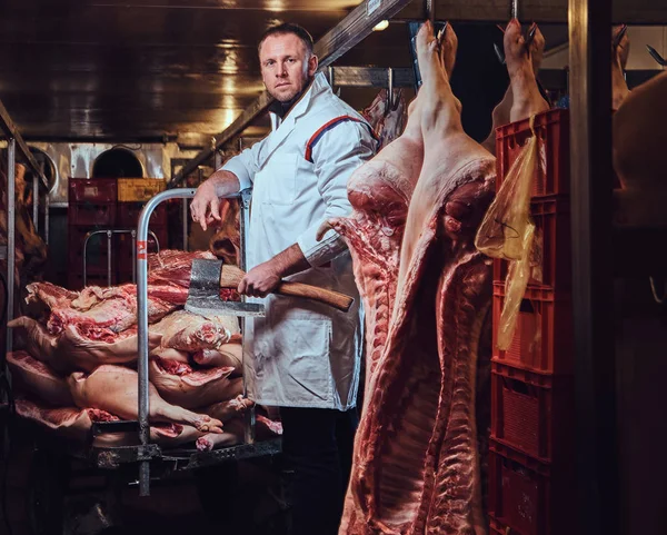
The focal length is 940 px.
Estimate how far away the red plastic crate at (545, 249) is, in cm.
248.2
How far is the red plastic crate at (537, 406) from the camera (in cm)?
251.4
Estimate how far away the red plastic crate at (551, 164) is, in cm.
250.0
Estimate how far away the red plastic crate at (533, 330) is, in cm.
251.0
